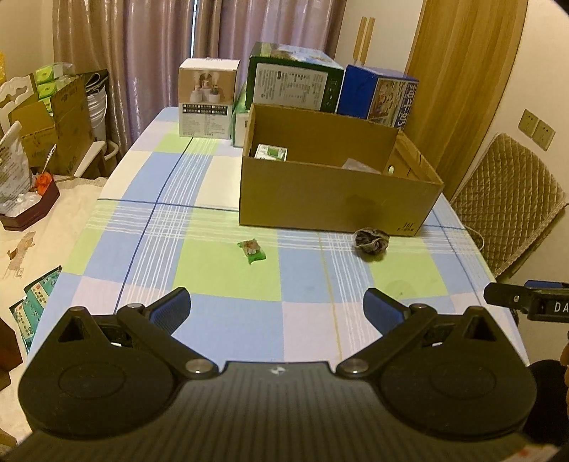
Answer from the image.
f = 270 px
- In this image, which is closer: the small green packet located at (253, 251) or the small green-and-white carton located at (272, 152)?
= small green packet
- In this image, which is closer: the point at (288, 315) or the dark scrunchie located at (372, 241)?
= point at (288, 315)
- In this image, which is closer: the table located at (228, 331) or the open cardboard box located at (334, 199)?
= table
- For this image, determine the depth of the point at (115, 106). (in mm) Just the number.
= 1329
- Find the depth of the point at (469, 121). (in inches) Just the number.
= 31.4
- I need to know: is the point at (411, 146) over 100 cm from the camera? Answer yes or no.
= No
